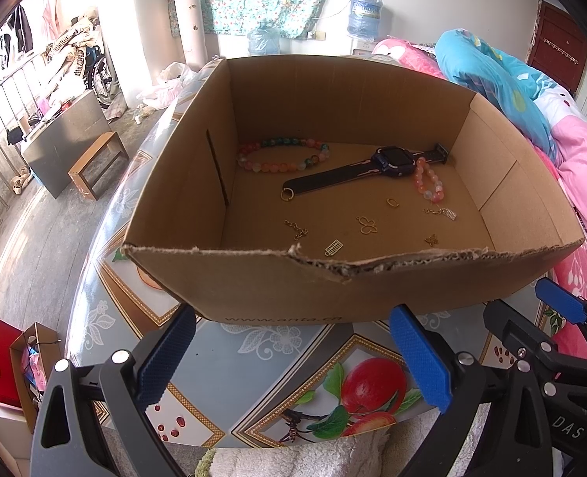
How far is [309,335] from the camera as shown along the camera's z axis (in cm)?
16.0

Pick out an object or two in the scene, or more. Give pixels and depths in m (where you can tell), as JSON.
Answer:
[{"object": "butterfly charm", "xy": [367, 225], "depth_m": 0.207}, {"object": "low cardboard box", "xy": [274, 287], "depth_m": 0.090}, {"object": "red bag", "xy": [0, 358]}, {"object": "small pink bead bracelet", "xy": [429, 180]}, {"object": "dark watch", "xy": [392, 162], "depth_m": 0.237}, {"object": "table", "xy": [219, 354], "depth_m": 0.149}]

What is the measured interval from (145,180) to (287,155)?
0.168 meters

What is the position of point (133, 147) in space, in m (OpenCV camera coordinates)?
(-0.872, -0.498, 1.031)

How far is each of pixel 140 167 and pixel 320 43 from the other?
202.9 centimetres

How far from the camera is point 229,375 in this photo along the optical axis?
142 millimetres

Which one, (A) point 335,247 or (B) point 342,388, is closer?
(B) point 342,388

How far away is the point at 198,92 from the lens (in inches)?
4.96

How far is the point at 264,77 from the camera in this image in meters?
0.201

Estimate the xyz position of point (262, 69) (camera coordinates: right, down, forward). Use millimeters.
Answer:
(-29, -167, 194)

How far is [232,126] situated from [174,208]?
0.523 feet

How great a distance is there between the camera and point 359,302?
11.0 cm

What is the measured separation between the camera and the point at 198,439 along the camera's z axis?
11.4 centimetres

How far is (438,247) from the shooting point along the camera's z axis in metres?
0.199

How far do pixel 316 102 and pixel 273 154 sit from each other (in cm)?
7.5

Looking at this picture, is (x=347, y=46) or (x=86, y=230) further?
(x=347, y=46)

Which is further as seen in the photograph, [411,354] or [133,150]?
[133,150]

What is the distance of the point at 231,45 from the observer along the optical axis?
4.800 feet
